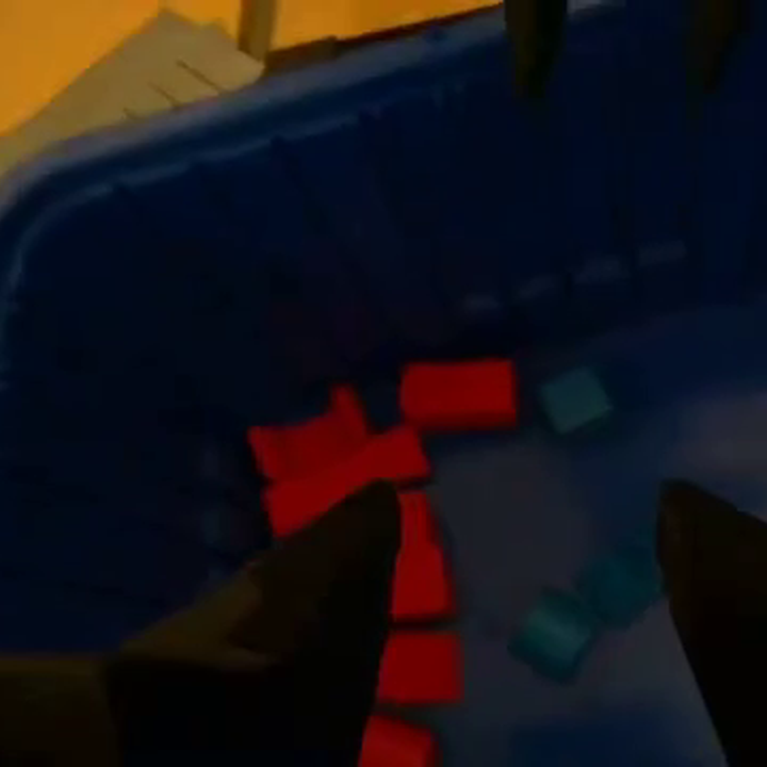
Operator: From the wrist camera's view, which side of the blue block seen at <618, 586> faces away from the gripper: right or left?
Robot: right
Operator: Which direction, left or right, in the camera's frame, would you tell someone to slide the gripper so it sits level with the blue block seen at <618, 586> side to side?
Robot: right
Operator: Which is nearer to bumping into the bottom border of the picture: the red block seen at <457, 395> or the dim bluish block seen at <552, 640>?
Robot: the dim bluish block
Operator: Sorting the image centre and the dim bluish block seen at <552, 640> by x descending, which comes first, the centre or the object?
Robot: the object
